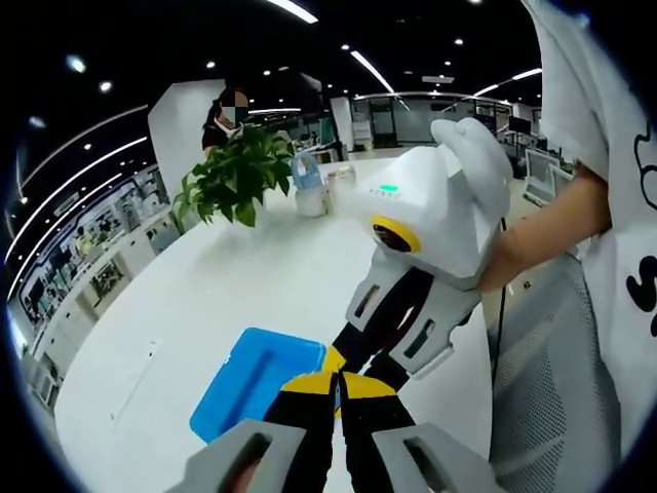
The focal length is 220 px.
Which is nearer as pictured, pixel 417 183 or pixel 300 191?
pixel 417 183

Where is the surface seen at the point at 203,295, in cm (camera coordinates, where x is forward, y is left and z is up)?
(44.1, 32.4, -7.4)

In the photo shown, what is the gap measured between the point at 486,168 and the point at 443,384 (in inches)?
9.62

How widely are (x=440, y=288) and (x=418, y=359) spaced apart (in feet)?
0.151

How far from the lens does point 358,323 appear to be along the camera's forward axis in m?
0.152

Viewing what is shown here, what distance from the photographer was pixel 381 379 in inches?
4.96

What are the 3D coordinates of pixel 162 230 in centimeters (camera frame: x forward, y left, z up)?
(263.0, 288.1, 55.2)

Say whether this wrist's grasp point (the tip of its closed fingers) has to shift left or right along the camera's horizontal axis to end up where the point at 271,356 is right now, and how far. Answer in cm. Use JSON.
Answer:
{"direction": "left", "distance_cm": 10.2}

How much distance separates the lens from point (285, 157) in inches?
21.54

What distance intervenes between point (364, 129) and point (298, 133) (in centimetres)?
167.5

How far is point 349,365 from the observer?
0.147 metres

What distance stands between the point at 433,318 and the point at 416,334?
0.047ft

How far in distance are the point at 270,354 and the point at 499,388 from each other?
31.9cm

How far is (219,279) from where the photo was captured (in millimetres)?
484

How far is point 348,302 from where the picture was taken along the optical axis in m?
0.360

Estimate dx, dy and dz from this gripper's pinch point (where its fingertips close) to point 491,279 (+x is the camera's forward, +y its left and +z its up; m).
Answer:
(0.019, -0.111, 0.047)

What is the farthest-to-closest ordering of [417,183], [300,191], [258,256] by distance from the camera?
[300,191], [258,256], [417,183]

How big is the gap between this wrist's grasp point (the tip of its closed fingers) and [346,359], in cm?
3.3

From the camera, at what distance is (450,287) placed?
11.8cm

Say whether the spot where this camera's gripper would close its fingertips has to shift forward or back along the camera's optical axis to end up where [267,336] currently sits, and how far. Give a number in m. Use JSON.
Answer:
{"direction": "forward", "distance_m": 0.151}

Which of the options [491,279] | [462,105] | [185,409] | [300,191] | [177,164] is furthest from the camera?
[462,105]

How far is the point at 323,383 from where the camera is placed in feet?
0.306

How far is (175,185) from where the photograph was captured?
2224 mm

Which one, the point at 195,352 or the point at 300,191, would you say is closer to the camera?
the point at 195,352

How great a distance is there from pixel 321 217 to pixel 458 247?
610mm

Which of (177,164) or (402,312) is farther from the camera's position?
(177,164)

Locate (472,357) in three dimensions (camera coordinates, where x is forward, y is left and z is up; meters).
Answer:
(0.229, -0.177, -0.124)
